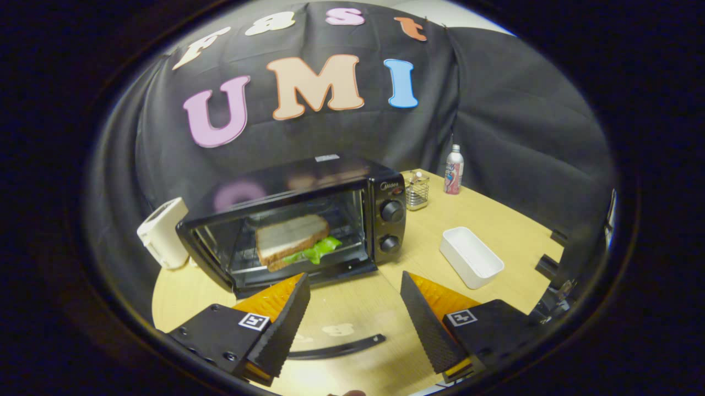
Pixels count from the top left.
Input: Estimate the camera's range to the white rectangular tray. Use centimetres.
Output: Approx. 28 cm
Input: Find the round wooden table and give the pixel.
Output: <495, 220>
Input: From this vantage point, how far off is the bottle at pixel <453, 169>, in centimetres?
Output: Approx. 49 cm
